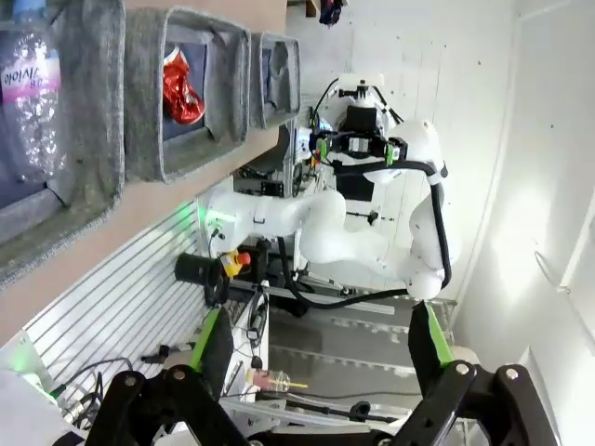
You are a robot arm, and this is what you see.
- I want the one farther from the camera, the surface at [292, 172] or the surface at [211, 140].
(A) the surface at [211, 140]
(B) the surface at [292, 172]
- (B)
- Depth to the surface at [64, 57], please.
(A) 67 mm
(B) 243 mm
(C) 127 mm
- (B)
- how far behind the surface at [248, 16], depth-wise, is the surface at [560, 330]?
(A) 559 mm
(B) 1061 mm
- (B)
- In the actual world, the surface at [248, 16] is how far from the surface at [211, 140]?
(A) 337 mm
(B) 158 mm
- (A)
